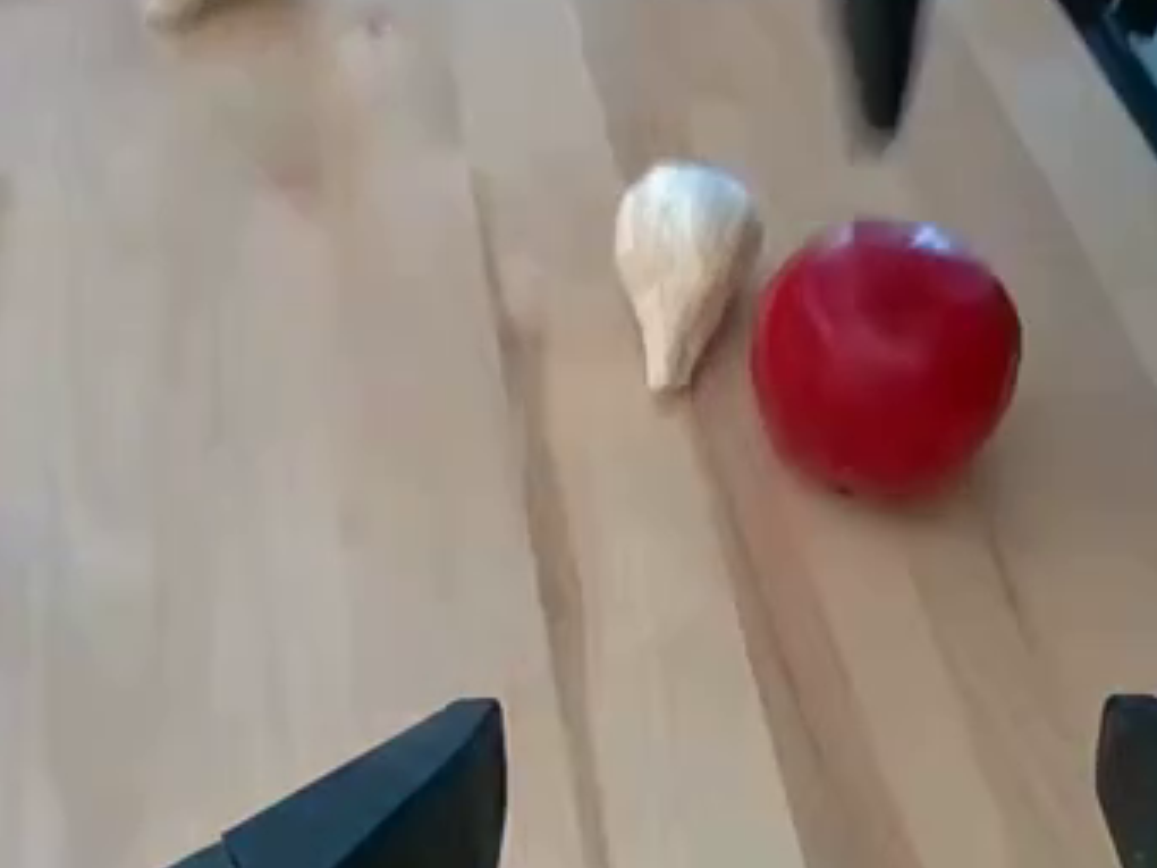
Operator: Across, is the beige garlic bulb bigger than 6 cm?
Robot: no
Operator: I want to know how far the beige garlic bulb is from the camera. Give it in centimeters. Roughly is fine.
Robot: 30 cm
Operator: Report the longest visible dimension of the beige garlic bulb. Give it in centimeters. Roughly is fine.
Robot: 6 cm
